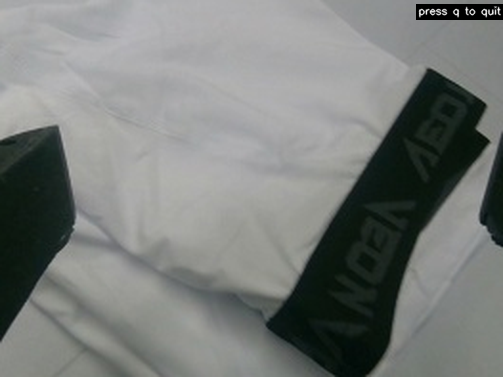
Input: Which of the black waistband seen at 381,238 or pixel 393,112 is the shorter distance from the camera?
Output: the black waistband seen at 381,238
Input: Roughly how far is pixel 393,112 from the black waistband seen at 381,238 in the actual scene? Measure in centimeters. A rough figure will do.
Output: around 8 cm
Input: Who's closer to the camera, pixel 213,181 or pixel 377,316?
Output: pixel 377,316
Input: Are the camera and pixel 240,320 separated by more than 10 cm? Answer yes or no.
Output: yes
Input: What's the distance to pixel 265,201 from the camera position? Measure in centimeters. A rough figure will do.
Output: around 18 cm
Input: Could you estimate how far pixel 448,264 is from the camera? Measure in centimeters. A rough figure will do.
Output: around 19 cm
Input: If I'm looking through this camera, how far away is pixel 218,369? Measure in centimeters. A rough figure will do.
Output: around 16 cm
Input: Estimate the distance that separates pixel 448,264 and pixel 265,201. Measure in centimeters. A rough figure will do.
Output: around 9 cm
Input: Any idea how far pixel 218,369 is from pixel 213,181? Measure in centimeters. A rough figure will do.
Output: around 8 cm
